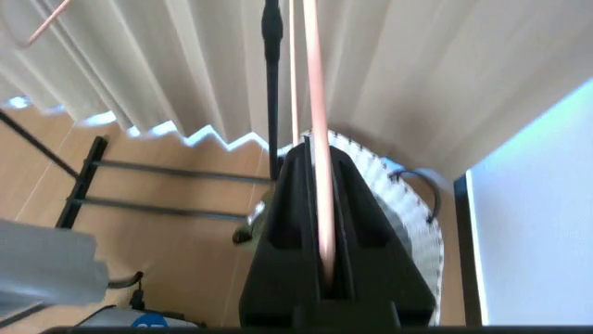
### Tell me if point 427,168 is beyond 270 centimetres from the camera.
nope

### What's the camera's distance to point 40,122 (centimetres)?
~116.9 centimetres

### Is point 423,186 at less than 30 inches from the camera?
nope

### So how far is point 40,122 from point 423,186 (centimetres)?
~154.3 centimetres

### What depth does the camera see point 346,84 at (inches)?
~35.1 inches

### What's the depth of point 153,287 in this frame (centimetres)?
~96.2 centimetres

